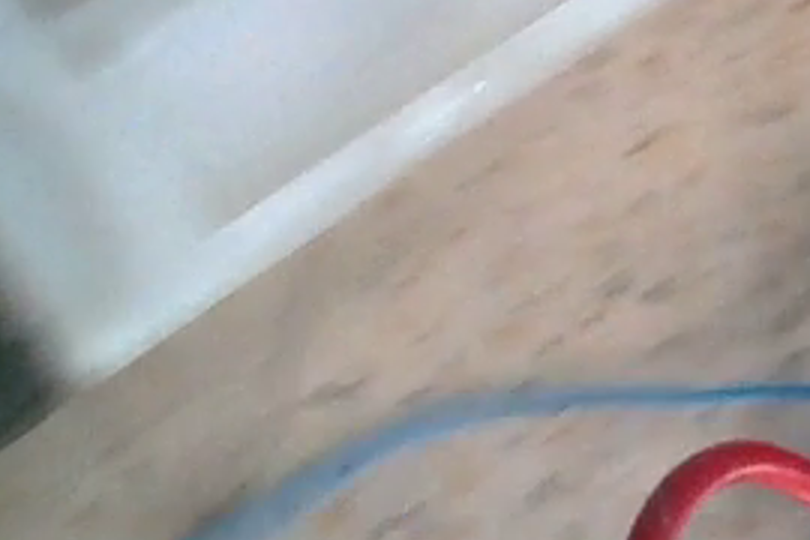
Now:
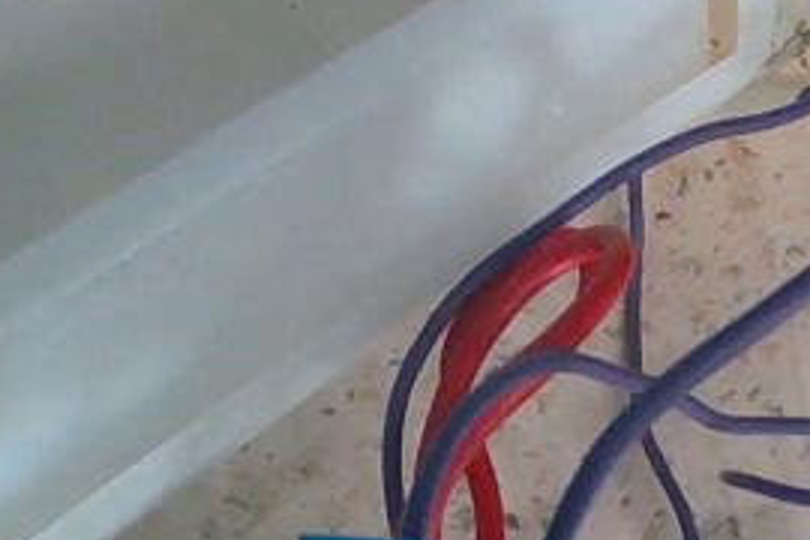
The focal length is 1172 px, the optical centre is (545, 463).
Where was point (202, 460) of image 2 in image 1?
[393, 161]
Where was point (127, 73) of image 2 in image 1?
out of view
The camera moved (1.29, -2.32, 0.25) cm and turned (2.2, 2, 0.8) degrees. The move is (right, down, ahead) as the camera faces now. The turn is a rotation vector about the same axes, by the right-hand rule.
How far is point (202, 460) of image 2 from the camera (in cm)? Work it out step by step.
In image 1: (393, 161)
Lens distortion: small
Without the rotation = (393, 161) rotated by (-2.2, -2, -0.8) degrees = (349, 210)
Disparity in y = 210 − 460 = -250 px
Pixels from centre = 210 − 463 = -253 px
Depth = (focal length × move down − pixels from centre × move ahead) ÷ disparity = (1172 × (-2.32) − (-253) × 0.25) ÷ (-250) = (-2719.04 − (-63.25)) ÷ (-250) = -2655.79 ÷ (-250) = 10.6 cm
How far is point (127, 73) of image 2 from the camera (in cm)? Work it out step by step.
In image 1: out of view, so can't triangulate
Depth ≈ 13.6 cm
